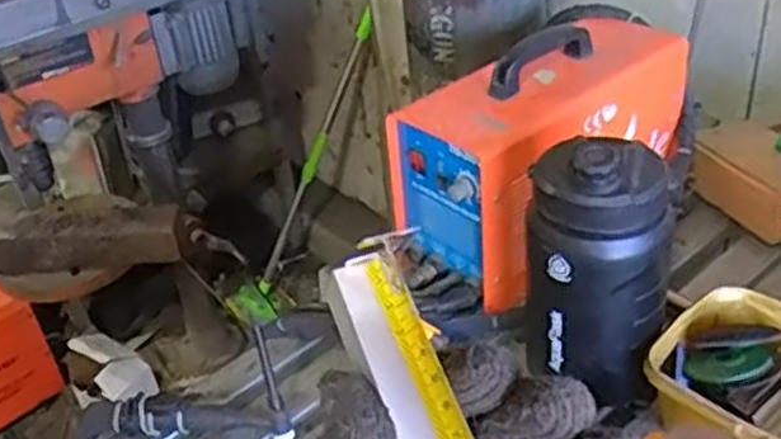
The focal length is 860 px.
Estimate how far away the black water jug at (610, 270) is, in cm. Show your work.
Endpoints: (617, 138), (598, 404)
Physical size ≈ 26.5 cm
Size in pixels = √((617 − 598)² + (404 − 138)²) = 267 px
Distance = focal length × physical size ÷ size in pixels = 860 × 26.5 ÷ 267 = 85.4 cm
